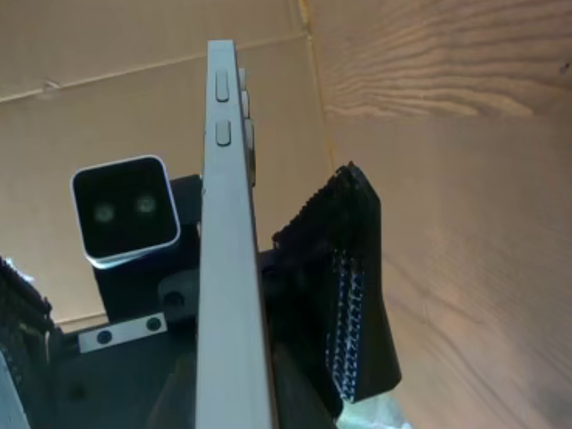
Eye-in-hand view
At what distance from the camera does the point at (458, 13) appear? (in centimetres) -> ~38 cm
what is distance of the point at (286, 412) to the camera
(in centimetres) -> ~7 cm
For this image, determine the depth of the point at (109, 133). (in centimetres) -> ~74 cm
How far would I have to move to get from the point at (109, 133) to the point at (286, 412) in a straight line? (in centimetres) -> ~73 cm
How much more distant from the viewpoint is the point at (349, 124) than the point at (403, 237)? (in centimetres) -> ~11 cm
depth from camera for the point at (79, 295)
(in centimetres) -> ~78 cm
